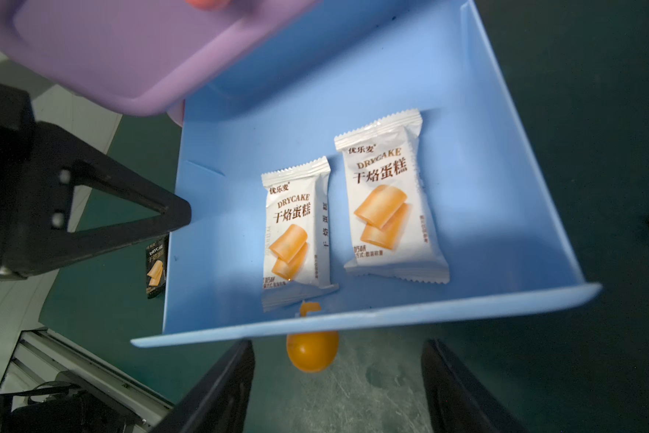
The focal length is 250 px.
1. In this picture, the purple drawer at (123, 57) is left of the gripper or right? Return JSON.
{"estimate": "left"}
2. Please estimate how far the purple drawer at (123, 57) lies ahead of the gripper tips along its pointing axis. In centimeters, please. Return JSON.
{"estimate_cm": 7.9}
